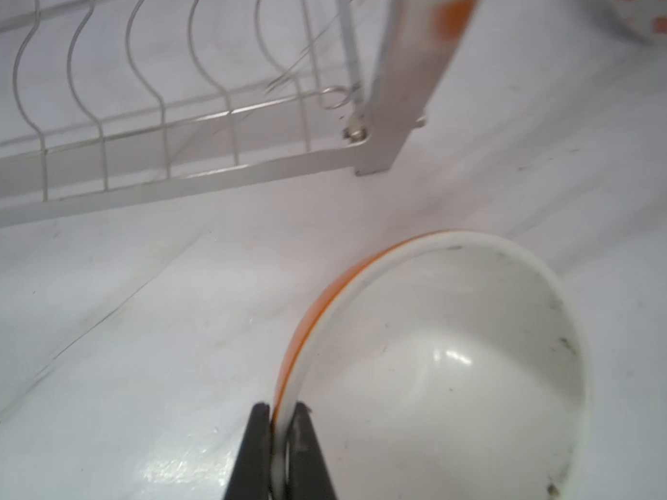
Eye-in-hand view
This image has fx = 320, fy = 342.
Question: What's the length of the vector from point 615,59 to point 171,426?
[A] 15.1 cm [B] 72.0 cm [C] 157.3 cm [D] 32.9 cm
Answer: D

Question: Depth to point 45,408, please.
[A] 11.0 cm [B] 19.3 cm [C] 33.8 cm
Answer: B

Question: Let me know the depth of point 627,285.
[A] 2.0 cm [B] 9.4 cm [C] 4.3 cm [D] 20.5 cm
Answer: D

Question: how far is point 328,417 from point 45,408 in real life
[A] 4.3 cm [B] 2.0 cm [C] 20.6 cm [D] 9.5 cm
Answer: C

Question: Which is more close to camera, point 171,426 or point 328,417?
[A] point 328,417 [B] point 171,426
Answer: A

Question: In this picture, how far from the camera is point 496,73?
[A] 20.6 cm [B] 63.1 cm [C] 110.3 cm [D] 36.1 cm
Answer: A

